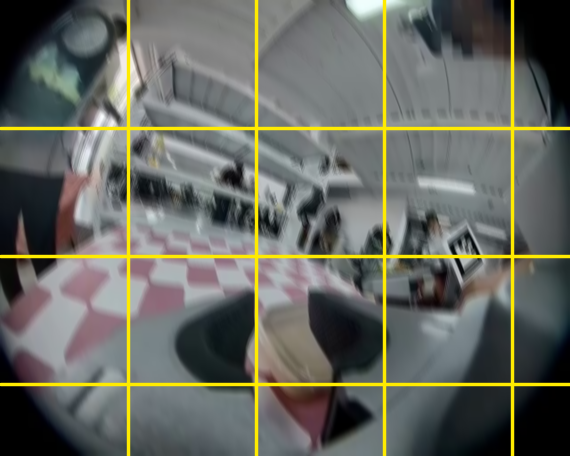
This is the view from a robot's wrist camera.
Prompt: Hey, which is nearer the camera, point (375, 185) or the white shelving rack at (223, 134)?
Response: The white shelving rack at (223, 134).

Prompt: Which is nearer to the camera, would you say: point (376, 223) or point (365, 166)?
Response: Point (365, 166).

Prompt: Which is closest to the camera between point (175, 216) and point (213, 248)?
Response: Point (213, 248).

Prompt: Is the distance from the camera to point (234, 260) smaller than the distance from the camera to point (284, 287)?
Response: No.

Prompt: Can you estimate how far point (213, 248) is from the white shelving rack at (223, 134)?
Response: About 97.1 cm.

